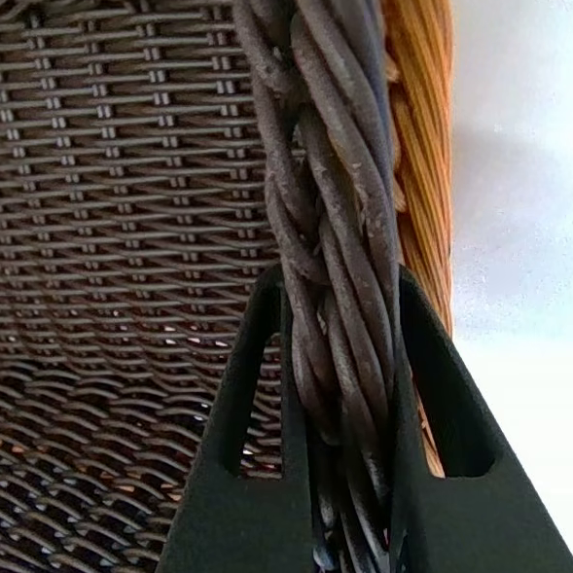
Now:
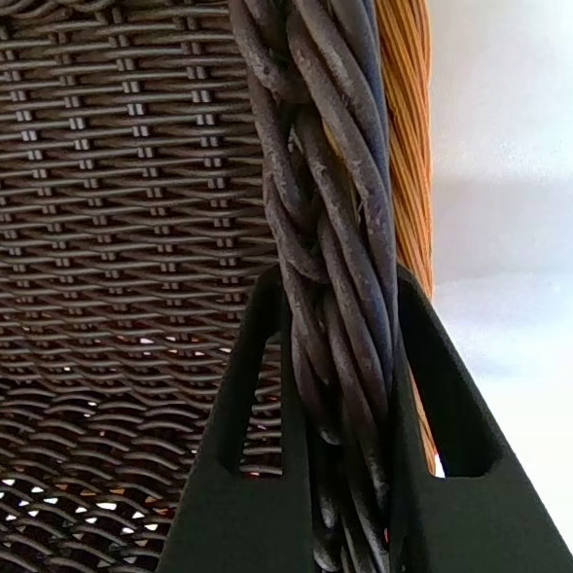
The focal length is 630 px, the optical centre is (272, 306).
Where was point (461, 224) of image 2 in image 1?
[555, 182]
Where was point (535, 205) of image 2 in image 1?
out of view
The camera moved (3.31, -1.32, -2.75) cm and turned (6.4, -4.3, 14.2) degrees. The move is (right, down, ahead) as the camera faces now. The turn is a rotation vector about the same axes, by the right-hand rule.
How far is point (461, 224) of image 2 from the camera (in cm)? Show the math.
In image 1: (555, 182)
Lens distortion: small
Without the rotation = (555, 182) rotated by (-6.4, 4.3, -14.2) degrees = (575, 178)
Disparity in x = 575 - 461 = 114 px
Pixels from centre = 575 - 272 = 303 px
Depth = (focal length * move right - pixels from centre * move ahead) / disparity = (630 * 3.31 - 303 * (-2.75)) / 114 = (2085.3 - (-833.25)) / 114 = 2918.55 / 114 = 25.6 cm
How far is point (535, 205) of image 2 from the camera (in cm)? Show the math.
In image 1: out of view, so can't triangulate
Estimated depth: about 24.0 cm
